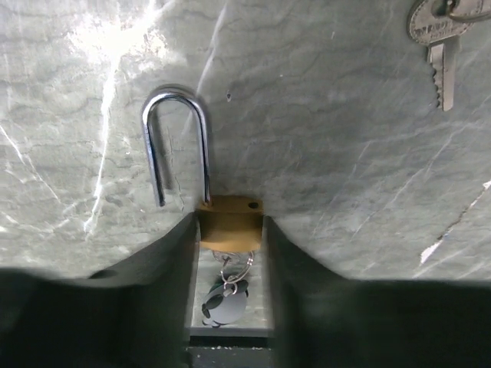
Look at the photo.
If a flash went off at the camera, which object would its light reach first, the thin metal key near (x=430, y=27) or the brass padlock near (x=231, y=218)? The thin metal key
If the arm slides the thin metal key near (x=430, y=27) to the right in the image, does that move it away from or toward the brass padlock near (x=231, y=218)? Away from
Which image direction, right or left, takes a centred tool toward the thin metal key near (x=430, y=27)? Right
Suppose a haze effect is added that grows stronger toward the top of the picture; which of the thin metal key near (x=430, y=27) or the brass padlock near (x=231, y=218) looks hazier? The thin metal key
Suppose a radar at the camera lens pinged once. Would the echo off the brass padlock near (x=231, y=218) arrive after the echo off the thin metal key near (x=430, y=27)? Yes
